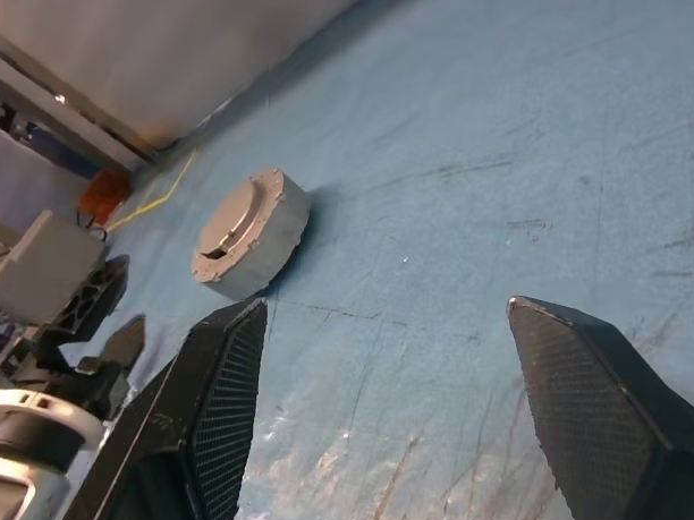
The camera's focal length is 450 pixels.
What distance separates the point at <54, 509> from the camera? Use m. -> around 0.235 metres
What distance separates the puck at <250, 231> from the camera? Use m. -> around 0.281 metres
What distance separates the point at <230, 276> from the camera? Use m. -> around 0.278 metres
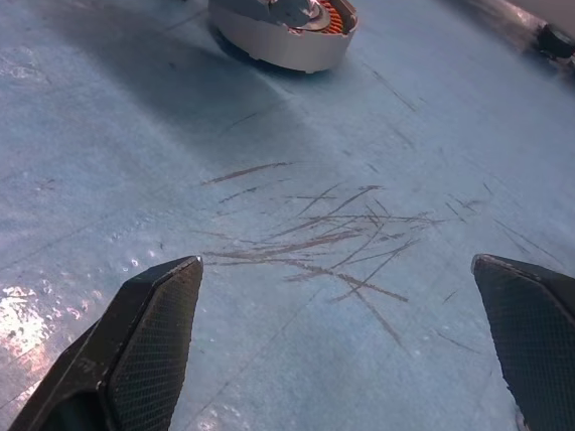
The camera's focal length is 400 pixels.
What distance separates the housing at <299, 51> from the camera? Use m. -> around 0.235 metres
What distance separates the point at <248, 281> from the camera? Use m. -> around 0.148 metres
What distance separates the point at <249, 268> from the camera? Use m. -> around 0.151 metres
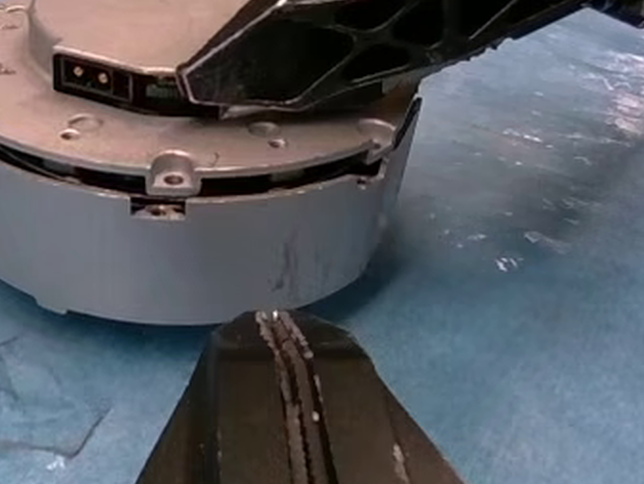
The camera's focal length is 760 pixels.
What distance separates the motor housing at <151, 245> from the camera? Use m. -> around 0.115 metres
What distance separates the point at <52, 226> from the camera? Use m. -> around 0.114 metres
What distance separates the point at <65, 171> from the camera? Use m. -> around 0.111 metres
